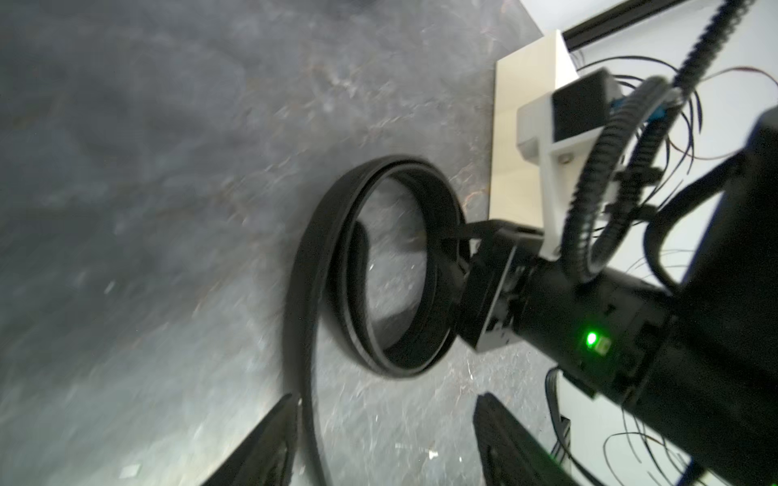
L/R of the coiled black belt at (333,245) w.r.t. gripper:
Left.
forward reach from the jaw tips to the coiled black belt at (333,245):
8.0 cm.
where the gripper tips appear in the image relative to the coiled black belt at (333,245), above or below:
Below.
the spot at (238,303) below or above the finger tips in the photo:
Above.
